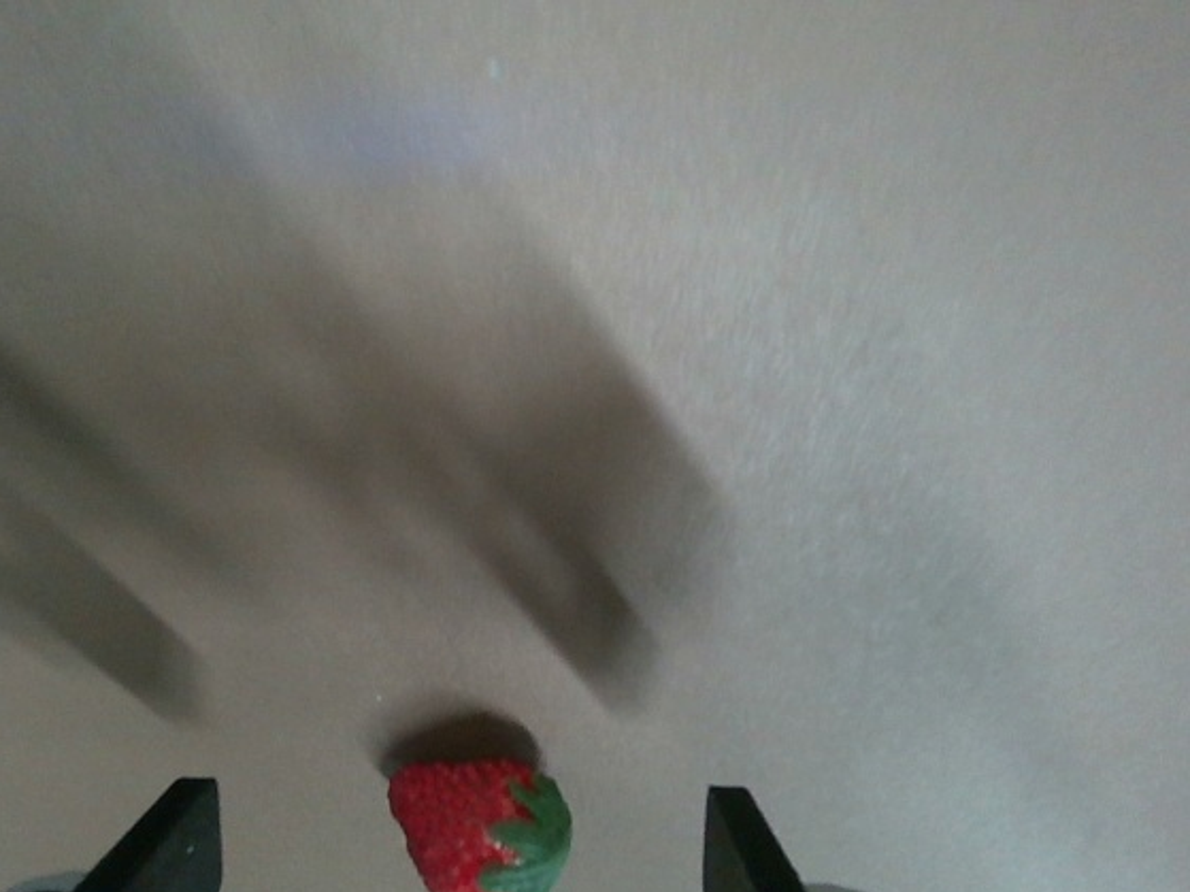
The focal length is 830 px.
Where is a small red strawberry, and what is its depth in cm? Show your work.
Location: (488, 820)
Edge pixels: (407, 844), (569, 844)
Size in pixels = 569 - 407 = 162 px
True size ≈ 3.3 cm
Distance = focal length * true size / size in pixels = 830 * 3.3 / 162 = 16.9 cm
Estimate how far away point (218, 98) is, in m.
0.118
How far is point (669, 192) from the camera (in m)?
0.126
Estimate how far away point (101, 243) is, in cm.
12.6
